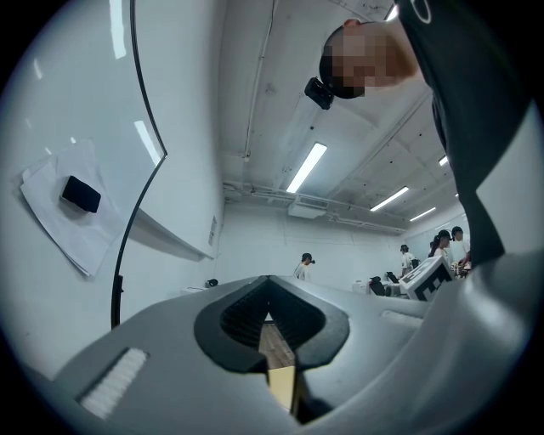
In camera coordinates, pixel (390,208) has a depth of 4.0 meters.
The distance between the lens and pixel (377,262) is 4.1 meters.
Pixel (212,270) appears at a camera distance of 2.7 meters.
